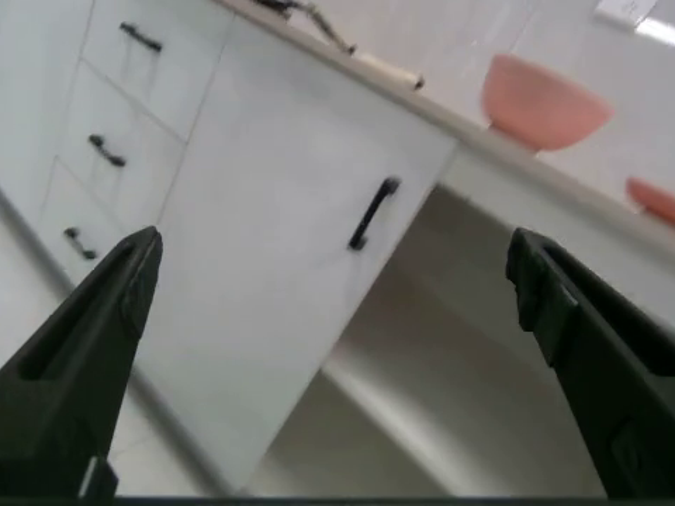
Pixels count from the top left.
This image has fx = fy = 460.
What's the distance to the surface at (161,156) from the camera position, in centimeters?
About 79.7cm.
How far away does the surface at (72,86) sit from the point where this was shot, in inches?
The camera is 37.2in from the surface at (72,86).
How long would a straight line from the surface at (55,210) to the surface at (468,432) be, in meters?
Just about 1.007m.
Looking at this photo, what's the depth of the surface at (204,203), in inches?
About 29.1in from the camera.
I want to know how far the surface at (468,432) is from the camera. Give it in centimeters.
Depth: 63.9cm.
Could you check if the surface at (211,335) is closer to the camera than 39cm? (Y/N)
N.
